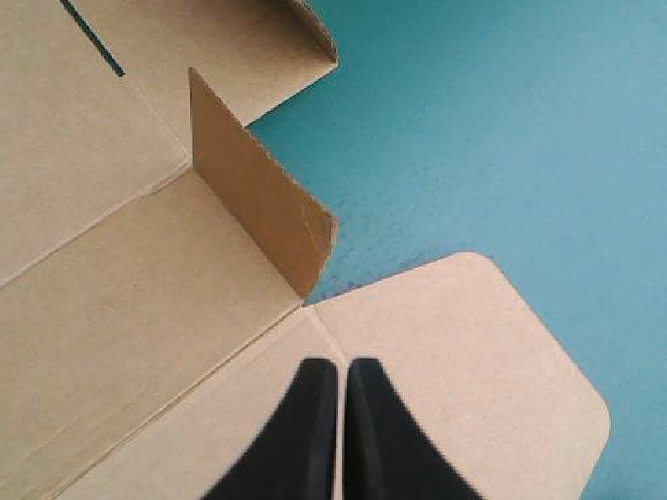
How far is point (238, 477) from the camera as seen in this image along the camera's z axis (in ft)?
0.267

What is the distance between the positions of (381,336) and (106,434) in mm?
141

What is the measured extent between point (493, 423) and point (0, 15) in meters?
0.336

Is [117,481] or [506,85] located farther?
[506,85]

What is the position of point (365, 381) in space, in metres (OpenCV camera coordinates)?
(0.005, 0.021, 0.107)

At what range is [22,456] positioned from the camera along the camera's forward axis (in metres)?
0.315

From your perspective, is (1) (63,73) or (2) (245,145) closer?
(2) (245,145)

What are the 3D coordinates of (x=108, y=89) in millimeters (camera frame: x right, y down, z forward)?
(-119, -85, 359)

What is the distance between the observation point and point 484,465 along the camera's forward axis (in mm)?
346

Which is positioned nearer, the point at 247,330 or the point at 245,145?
the point at 245,145

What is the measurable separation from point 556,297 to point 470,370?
65 millimetres

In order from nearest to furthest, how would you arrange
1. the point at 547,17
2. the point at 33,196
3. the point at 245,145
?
the point at 245,145, the point at 33,196, the point at 547,17

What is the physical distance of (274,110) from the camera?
37.2 cm

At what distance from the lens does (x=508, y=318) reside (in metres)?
0.365

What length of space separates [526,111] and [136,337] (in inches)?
9.91

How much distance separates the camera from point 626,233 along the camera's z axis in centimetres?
38.8

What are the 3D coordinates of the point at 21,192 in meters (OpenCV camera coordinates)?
(-0.156, -0.029, 0.340)

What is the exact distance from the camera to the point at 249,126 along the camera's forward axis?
36.8 centimetres

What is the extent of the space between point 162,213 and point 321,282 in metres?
0.090

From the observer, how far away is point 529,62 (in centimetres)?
40.4

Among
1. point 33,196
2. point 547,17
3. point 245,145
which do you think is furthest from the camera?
point 547,17

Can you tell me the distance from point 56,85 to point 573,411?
12.61 inches

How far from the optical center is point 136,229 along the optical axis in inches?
13.57
